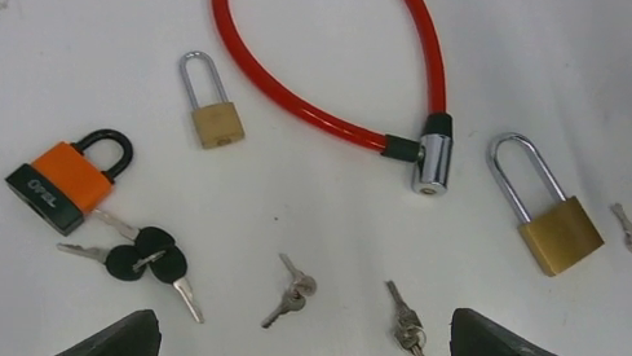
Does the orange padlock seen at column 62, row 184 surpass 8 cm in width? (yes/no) No
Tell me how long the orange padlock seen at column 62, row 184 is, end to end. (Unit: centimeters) 7.2
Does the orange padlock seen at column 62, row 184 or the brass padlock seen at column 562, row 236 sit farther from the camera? brass padlock
